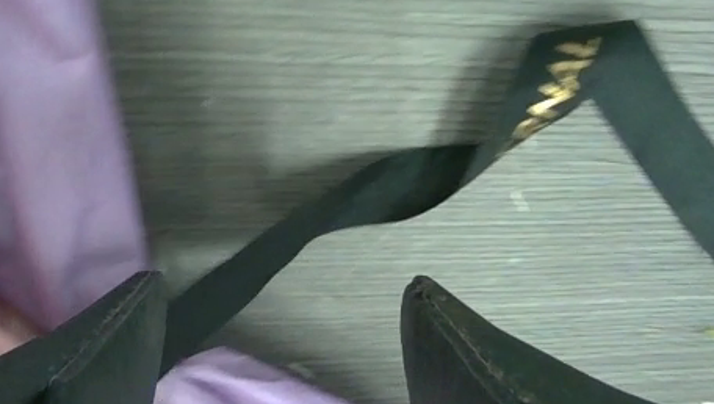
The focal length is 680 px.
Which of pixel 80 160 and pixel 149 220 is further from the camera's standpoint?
pixel 149 220

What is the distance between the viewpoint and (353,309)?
23.4 centimetres

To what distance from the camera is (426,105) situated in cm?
21.9

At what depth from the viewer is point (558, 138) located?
0.767 ft

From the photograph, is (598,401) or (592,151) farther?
(592,151)

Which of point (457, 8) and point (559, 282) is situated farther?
point (559, 282)

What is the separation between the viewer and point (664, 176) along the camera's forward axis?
249 millimetres

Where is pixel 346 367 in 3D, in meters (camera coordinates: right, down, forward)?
(-0.004, 0.058, 0.240)

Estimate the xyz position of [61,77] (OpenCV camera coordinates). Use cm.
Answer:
(-6.3, -2.6, 13.8)

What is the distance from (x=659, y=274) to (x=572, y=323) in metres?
0.037

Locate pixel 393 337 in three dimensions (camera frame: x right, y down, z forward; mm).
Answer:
(12, 48, 241)

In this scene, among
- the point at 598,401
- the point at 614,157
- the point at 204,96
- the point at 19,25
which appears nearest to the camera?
the point at 598,401

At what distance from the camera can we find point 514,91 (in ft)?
0.691

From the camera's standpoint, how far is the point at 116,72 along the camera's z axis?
7.56 inches

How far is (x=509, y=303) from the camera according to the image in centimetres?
24.8

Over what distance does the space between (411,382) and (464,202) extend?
101 mm

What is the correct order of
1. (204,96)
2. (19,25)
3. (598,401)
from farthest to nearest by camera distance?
(204,96), (19,25), (598,401)

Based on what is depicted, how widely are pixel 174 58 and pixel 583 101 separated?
0.122 meters

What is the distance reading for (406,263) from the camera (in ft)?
0.767

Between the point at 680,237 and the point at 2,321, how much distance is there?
0.228m

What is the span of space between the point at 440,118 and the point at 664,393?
0.151 metres

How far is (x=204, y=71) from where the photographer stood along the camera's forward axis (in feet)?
0.651

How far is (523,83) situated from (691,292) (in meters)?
0.118
